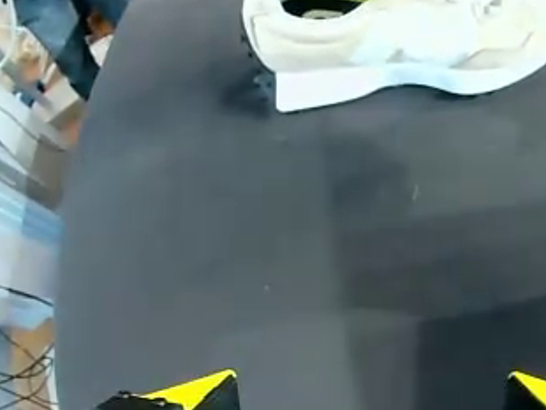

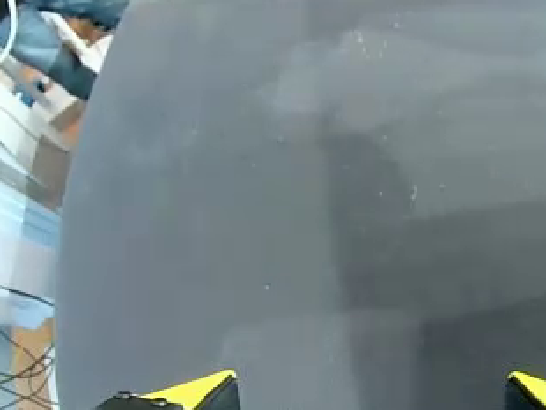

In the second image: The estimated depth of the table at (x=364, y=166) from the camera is 0.275m.
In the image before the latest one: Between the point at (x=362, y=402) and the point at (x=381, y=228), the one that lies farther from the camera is the point at (x=381, y=228).
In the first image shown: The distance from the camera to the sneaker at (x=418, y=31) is 0.225m.
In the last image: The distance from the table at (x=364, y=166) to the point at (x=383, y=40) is 0.143m.
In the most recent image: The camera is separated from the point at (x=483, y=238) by 0.225m.
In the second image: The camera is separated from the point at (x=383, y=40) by 0.322m.
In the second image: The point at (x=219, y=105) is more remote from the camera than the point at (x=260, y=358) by 0.102m.
